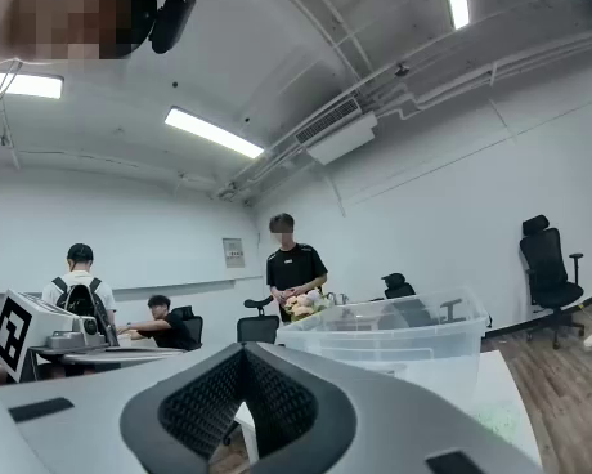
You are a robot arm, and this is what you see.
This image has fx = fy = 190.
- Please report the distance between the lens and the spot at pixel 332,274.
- 3.13 m.
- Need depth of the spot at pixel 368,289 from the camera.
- 2.80 m.
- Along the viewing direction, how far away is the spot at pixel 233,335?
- 2.87 m.
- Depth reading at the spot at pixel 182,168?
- 2.50 m.
